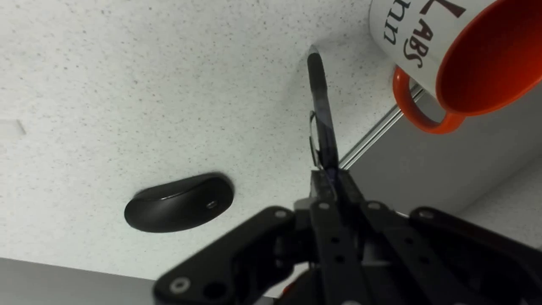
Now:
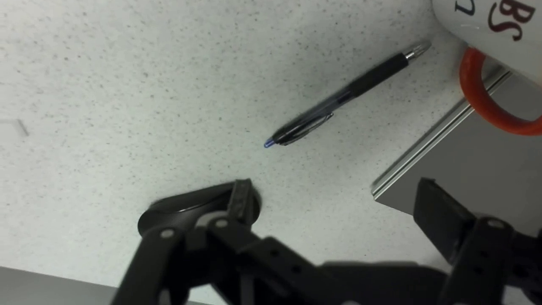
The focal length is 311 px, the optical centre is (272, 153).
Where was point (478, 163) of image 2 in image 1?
[411, 154]
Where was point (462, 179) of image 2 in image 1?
[400, 168]
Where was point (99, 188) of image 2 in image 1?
[88, 180]
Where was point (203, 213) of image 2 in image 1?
[184, 200]
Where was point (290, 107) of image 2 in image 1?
[259, 109]
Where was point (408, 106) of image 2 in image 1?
[355, 109]
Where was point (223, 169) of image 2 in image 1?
[201, 161]
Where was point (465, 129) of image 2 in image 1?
[399, 127]
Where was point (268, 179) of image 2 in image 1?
[240, 170]
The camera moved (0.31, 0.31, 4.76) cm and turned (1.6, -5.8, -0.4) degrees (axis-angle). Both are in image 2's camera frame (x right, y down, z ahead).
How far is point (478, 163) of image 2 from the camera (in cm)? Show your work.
Match in image 1: (411, 154)
Lens distortion: small
Corrected for the turn = (411, 154) rotated by (-1.6, 5.8, 0.4) degrees = (451, 164)
Shift in x = 451 - 478 = -27 px
Pixels from centre = 451 - 272 = 179 px
Depth = (focal length · move right - pixels from centre · move ahead) / shift = (311 · 0.31 - 179 · 4.76) / (-27) = (96.41 - 852.04) / (-27) = -755.63 / (-27) = 28.0 cm
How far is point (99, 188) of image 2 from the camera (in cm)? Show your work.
Match in image 1: (88, 180)
Lens distortion: small
Corrected for the turn = (88, 180) rotated by (-1.6, 5.8, 0.4) degrees = (128, 186)
Shift in x = 128 - 99 = 29 px
Pixels from centre = 128 - 272 = -144 px
Depth = (focal length · move right - pixels from centre · move ahead) / shift = (311 · 0.31 - (-144) · 4.76) / 29 = (96.41 - (-685.44)) / 29 = 781.85 / 29 = 27.0 cm
